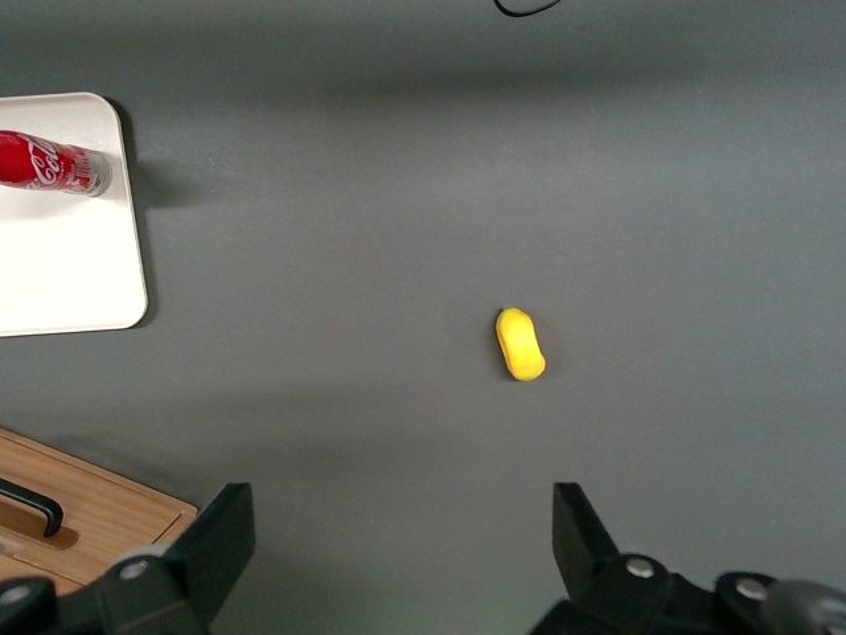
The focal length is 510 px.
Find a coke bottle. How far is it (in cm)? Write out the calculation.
Pixel: (50, 166)
Edges: (50, 190), (57, 142)
Apparent size = √((57 - 50)² + (190 - 142)²) = 49 px
Physical size ≈ 4.9 cm
Distance = focal length × physical size / apparent size = 510 × 4.9 / 49 = 51.0 cm
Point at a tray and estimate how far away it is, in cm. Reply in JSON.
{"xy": [74, 265], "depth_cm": 59.9}
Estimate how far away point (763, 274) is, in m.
0.61
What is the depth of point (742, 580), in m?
0.09
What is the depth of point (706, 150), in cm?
58.5
